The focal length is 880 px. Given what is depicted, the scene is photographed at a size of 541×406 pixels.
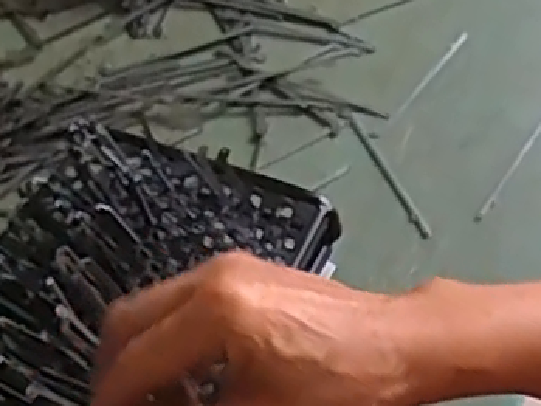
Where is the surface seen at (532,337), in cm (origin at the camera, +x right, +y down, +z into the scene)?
(9.6, 4.9, 31.4)

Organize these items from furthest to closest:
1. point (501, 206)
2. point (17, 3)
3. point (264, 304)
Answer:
point (17, 3) > point (501, 206) > point (264, 304)

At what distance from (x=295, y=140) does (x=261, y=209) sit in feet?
0.446

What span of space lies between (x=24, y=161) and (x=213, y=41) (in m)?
0.153

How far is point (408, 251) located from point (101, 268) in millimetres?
191

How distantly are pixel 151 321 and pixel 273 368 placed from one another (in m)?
0.053

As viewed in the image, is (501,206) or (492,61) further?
(492,61)

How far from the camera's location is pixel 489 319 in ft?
1.042

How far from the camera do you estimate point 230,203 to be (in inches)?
17.87

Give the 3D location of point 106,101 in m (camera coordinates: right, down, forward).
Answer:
(-0.107, -0.066, 0.598)

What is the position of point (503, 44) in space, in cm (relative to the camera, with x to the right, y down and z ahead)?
(16.2, -11.0, 61.3)

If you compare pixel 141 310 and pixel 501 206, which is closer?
pixel 141 310

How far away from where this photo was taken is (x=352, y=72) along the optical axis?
59.9cm

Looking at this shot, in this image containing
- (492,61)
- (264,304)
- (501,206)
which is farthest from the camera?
(492,61)

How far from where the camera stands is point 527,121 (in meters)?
0.575

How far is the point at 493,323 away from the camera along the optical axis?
1.038 feet

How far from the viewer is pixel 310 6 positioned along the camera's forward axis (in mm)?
640

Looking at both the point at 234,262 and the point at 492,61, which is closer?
the point at 234,262

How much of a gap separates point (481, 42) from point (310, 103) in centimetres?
13.0

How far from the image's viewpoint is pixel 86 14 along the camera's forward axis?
648 millimetres

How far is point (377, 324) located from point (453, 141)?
0.919 ft

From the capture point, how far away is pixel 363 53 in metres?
0.611

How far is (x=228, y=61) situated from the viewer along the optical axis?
0.619m
